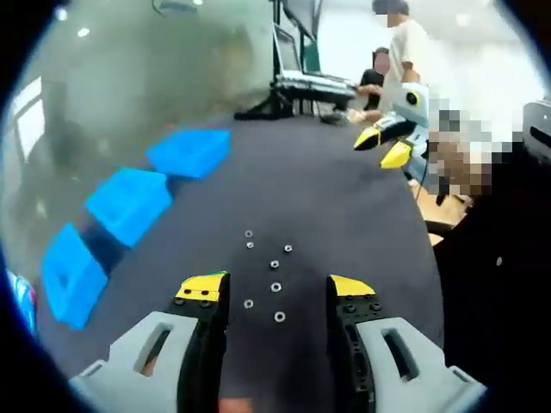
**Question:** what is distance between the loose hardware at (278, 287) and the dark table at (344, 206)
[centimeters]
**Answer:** Roughly 15.2 centimeters.

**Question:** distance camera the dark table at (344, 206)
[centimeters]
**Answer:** 25.6 centimeters.

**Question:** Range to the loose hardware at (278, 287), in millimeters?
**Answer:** The depth is 166 millimeters.

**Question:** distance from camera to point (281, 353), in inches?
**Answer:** 4.5 inches.

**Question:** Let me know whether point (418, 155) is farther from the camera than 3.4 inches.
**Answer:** Yes

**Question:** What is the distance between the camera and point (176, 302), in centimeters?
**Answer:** Point (176, 302) sits about 6.4 centimeters away.

